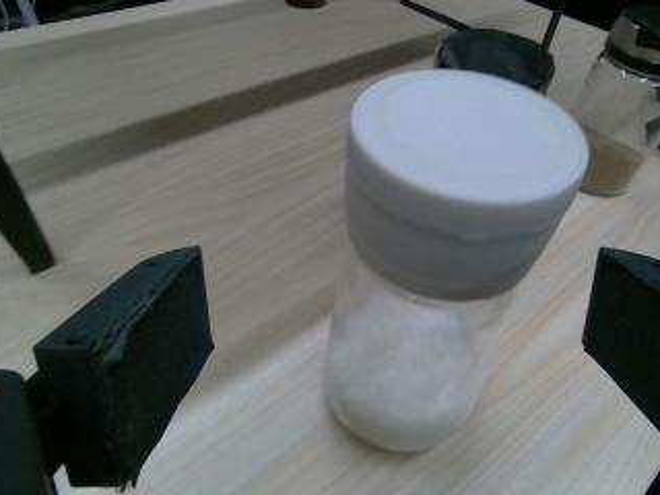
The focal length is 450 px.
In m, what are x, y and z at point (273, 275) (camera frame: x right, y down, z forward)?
(-0.031, 0.015, 0.251)

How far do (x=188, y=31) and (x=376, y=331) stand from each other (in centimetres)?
44.0

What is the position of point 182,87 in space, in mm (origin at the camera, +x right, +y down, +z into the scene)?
(-124, -135, 386)

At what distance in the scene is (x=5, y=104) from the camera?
1.189ft

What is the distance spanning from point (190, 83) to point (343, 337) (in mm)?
319

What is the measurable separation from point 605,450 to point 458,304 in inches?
5.34

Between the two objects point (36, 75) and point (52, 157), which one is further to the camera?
point (36, 75)

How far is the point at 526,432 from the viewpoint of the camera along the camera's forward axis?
0.190 metres

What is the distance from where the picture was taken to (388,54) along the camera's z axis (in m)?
0.442

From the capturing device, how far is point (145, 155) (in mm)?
320

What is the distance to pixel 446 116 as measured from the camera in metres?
0.105

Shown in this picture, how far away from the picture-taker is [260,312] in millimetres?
234

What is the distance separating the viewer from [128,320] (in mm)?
70

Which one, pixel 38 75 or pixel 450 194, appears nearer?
pixel 450 194

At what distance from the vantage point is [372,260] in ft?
0.377

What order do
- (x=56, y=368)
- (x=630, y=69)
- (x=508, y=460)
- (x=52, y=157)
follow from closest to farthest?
(x=56, y=368)
(x=508, y=460)
(x=630, y=69)
(x=52, y=157)

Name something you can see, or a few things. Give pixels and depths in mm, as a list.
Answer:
- white-capped jar [444,269]: 101 mm

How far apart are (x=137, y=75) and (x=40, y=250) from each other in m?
0.219
